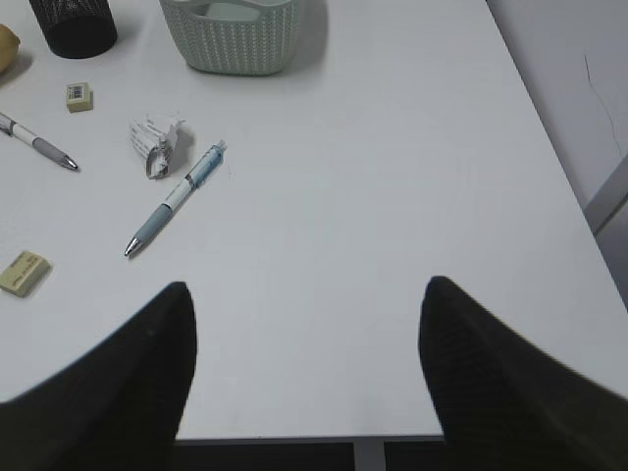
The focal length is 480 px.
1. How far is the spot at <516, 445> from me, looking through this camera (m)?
About 0.073 m.
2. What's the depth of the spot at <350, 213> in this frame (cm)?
About 42.5 cm.
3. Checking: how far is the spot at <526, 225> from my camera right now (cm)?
About 42.4 cm.
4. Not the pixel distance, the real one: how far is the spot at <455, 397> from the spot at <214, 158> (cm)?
About 38.7 cm.
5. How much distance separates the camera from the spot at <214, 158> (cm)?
About 45.4 cm.
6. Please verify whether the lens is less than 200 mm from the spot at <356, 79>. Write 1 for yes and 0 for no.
0
